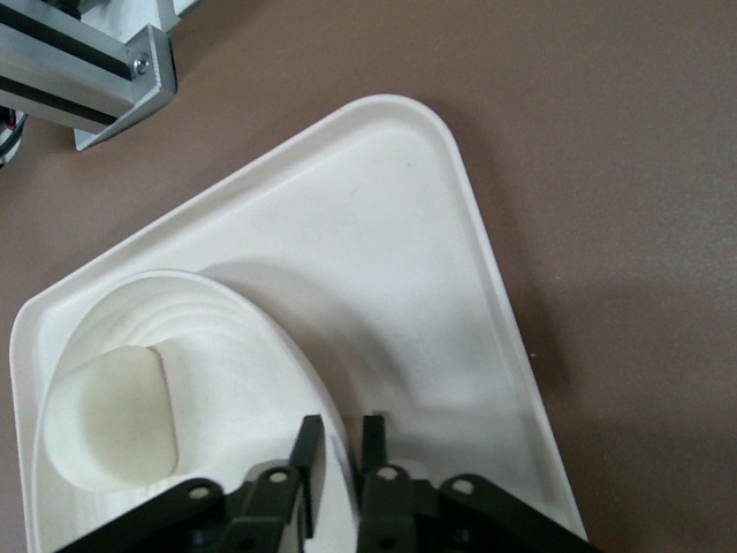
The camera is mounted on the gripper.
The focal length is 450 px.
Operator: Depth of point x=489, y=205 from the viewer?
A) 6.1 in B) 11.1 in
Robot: A)
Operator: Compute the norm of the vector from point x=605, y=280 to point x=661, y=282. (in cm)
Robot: 1.5 cm.
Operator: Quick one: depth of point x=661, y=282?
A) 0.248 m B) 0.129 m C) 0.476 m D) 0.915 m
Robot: B)
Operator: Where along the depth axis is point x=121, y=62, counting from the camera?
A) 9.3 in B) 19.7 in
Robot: A)
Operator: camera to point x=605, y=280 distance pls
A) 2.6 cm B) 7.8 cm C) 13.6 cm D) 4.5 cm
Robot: C)
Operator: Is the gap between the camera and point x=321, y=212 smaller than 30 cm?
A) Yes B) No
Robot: A)
